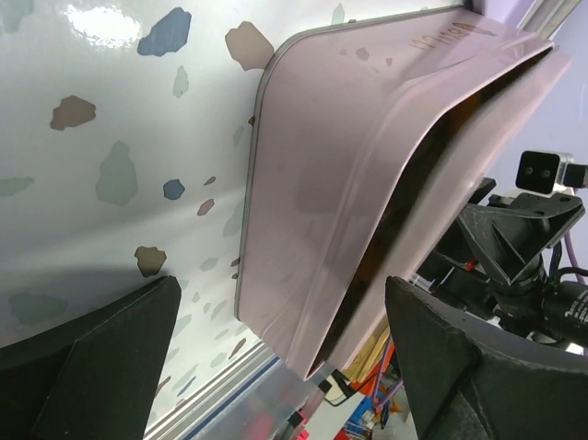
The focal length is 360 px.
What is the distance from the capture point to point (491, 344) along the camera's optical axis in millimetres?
77

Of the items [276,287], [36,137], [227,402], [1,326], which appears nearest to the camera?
[36,137]

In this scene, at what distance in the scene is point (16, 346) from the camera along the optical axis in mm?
79

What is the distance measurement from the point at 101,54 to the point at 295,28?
2.57 inches

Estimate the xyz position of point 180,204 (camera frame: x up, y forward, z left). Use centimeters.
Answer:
(0.5, 12.8, 4.0)

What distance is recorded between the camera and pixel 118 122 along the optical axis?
92mm

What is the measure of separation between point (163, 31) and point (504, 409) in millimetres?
109

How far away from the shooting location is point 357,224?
0.385ft

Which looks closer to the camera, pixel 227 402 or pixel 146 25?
pixel 146 25

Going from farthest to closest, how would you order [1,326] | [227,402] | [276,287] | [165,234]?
1. [227,402]
2. [276,287]
3. [165,234]
4. [1,326]

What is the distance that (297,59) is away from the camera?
4.64 inches

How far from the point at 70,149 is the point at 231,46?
0.052 meters

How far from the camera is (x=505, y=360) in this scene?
64 mm

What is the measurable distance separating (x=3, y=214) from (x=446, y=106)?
0.117 meters

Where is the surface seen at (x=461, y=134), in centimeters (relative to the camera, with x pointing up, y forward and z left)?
(2.7, 11.4, -5.4)

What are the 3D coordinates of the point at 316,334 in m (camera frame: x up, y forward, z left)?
(-0.053, 0.164, -0.010)

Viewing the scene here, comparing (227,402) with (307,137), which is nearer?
(307,137)

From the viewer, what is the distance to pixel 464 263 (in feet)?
1.111

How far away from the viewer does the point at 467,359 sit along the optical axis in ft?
0.251

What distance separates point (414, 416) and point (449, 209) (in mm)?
68

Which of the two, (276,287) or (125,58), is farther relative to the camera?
(276,287)

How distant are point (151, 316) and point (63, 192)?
1.97 inches

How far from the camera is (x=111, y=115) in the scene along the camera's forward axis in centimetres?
9.0
